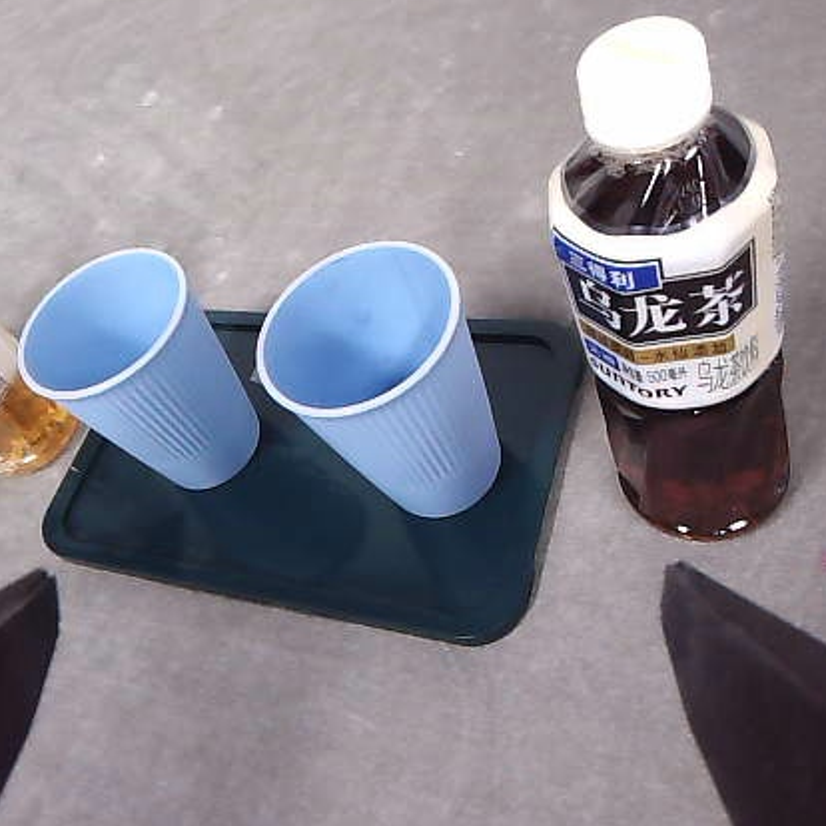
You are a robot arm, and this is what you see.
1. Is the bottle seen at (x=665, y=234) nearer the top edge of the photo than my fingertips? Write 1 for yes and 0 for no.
1
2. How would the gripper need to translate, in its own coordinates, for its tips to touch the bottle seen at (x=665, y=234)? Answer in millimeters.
right 79 mm / up 23 mm / forward 128 mm
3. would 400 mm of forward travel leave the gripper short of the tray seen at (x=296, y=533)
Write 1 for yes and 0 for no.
0
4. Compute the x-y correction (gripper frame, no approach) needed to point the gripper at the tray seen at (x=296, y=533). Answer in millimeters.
left 31 mm / down 152 mm
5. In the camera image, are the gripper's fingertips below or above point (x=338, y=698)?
above
